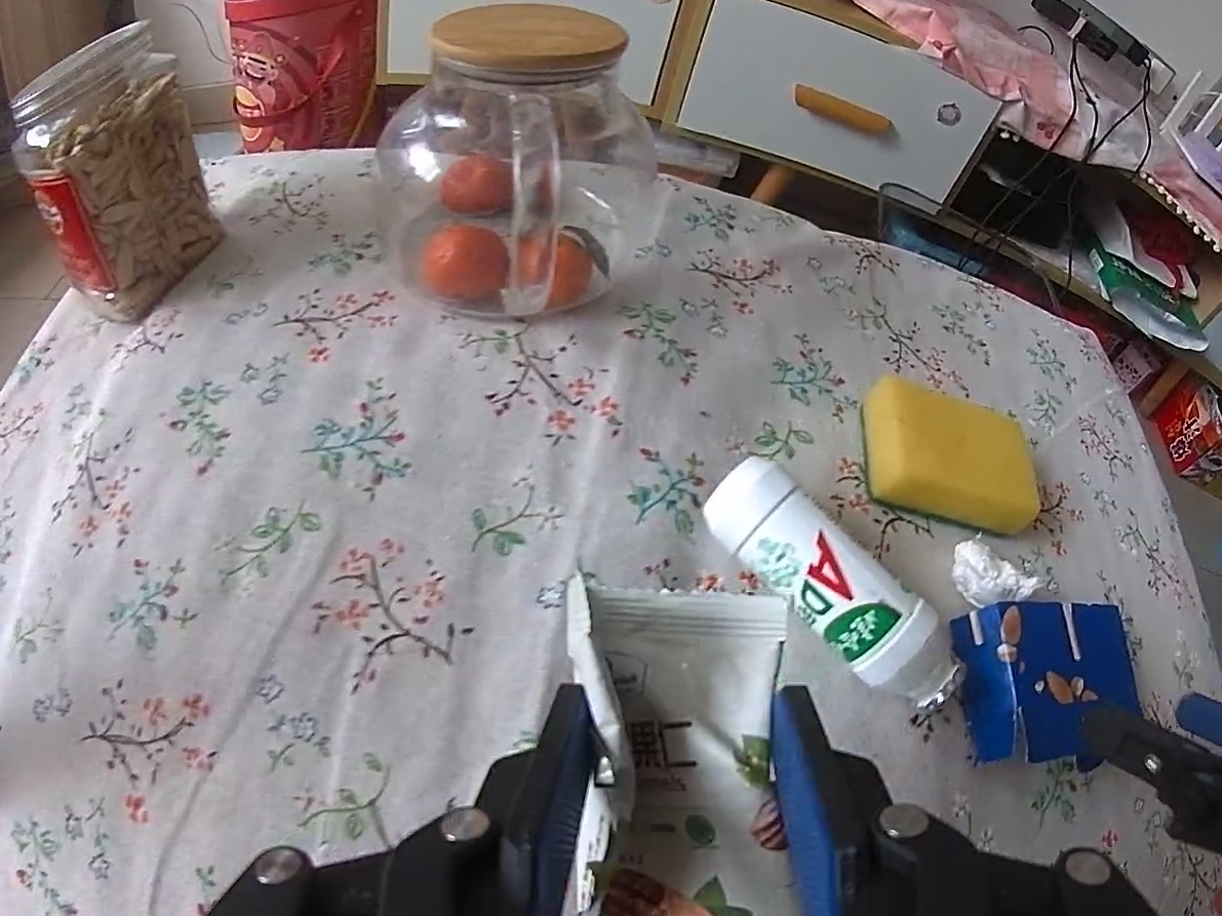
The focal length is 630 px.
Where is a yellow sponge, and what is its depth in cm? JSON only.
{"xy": [940, 455], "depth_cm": 26.3}
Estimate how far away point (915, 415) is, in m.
0.27
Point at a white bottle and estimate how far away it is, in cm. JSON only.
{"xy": [889, 636], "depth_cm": 21.1}
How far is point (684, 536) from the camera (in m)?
0.24
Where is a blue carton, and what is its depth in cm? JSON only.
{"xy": [1037, 660], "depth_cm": 23.5}
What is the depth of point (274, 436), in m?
0.21
